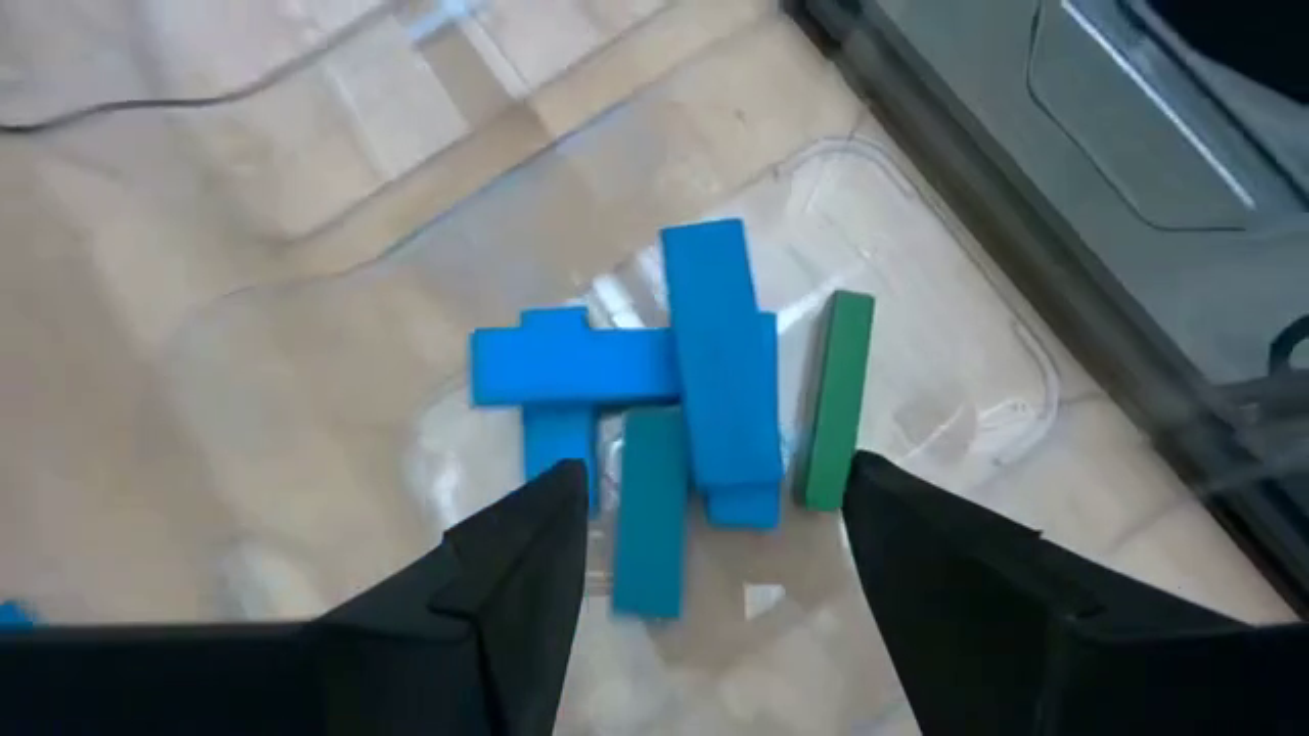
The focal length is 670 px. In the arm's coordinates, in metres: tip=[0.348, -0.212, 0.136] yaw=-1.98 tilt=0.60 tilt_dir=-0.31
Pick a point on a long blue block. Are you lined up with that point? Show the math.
Long blue block: at (657, 471)
Spot straight below the gripper: (713, 508)
Gap right in the picture ≈ -0.019 m
Gap up in the picture ≈ 0.012 m
Picture right, in the arm's axes = (cos(yaw), sin(yaw)) = (cos(-1.98), sin(-1.98)) = (-0.398, -0.917)
Picture up, in the arm's axes = (-sin(yaw), cos(yaw)) = (0.917, -0.398)
Move = gap right × picture right + gap up × picture up = -0.019 × (-0.398, -0.917) + 0.012 × (0.917, -0.398) = (0.019, 0.013) m
Target = tip + move = (0.348, -0.212) + (0.019, 0.013) = (0.367, -0.199) m
Distance to move = √(0.019² + 0.013²) = 0.023 m
Lined up (within 0.02 m)? 0.023 ≥ 0.02, so no
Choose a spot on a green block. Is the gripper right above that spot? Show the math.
Green block: at (839, 366)
Spot straight below the gripper: (713, 508)
Gap right in the picture ≈ 0.044 m
Gap up in the picture ≈ 0.047 m
Picture right, in the arm's axes = (cos(yaw), sin(yaw)) = (cos(-1.98), sin(-1.98)) = (-0.398, -0.917)
Picture up, in the arm's axes = (-sin(yaw), cos(yaw)) = (0.917, -0.398)
Move = gap right × picture right + gap up × picture up = 0.044 × (-0.398, -0.917) + 0.047 × (0.917, -0.398) = (0.026, -0.059) m
Target = tip + move = (0.348, -0.212) + (0.026, -0.059) = (0.374, -0.271) m
Distance to move = √(0.026² + (-0.059)²) = 0.064 m
Lined up (within 0.02 m)? 0.064 ≥ 0.02, so no
